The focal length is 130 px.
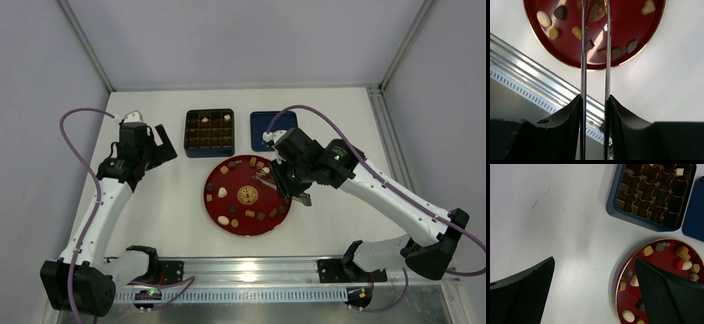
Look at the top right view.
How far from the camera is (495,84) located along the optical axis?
41.0cm

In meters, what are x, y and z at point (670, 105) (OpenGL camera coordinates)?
(0.207, -0.073, -0.370)

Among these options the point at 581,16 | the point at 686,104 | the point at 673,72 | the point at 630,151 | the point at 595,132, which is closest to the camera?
the point at 630,151

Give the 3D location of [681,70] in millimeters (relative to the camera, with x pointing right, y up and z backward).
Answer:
(212, 24, -330)

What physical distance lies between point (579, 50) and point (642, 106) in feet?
0.787

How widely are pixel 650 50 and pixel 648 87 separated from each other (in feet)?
0.334

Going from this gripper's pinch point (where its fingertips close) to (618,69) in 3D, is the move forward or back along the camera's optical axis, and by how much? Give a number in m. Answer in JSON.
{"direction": "forward", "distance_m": 0.199}

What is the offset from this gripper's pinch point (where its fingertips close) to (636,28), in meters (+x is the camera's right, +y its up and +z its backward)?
(0.093, 0.138, -0.153)

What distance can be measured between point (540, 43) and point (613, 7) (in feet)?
0.634

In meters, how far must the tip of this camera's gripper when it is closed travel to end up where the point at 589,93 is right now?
0.238

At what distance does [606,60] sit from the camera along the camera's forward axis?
32.2 cm

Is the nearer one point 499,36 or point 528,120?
point 499,36

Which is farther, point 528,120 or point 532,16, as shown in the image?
point 528,120

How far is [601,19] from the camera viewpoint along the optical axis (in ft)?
0.995

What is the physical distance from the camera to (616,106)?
0.100m

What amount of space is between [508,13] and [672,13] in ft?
1.285

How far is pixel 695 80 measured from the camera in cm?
33.4

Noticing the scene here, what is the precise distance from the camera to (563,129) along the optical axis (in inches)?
2.30

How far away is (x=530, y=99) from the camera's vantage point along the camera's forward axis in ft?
1.364

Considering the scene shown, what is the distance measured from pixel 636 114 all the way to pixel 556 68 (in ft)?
0.890

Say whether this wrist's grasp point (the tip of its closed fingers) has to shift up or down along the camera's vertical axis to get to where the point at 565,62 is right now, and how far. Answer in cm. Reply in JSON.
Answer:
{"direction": "up", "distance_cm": 6.3}

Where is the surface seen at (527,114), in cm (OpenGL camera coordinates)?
(-23.7, -11.8, -44.0)

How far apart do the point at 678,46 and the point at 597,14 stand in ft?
0.679

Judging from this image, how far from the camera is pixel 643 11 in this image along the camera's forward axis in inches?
11.09

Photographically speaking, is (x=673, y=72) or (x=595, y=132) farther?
(x=595, y=132)

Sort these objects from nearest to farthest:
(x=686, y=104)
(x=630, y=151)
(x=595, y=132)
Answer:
1. (x=630, y=151)
2. (x=686, y=104)
3. (x=595, y=132)

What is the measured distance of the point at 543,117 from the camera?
1.434 ft
